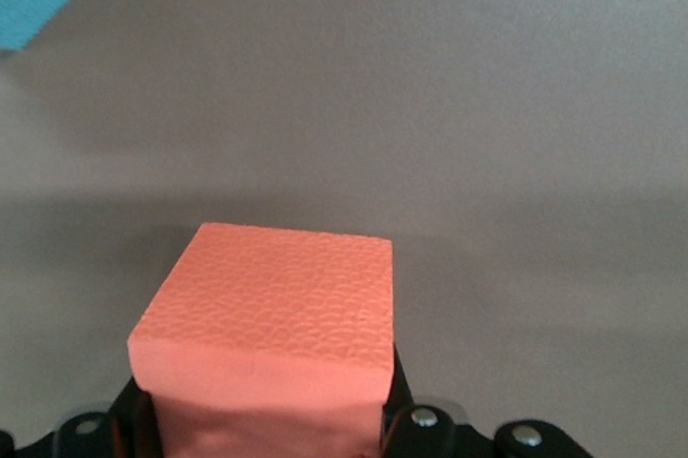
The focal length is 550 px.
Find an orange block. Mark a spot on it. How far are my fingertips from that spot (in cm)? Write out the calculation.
Where the fingertips would meet: at (274, 364), depth: about 16.4 cm
Orange block: at (260, 345), depth: about 12.2 cm
Forward = object depth - fingertip depth = 12.2 - 16.4 = -4.2 cm
Right of the fingertips: about 0.0 cm
Down from the fingertips: about -1.9 cm
Straight-line distance = sqrt(forward^2 + right^2 + down^2) = sqrt((-4.2)^2 + 0.0^2 + (-1.9)^2) = 4.6 cm
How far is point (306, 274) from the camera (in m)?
0.15
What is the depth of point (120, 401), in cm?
12.5
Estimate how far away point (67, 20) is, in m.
0.22
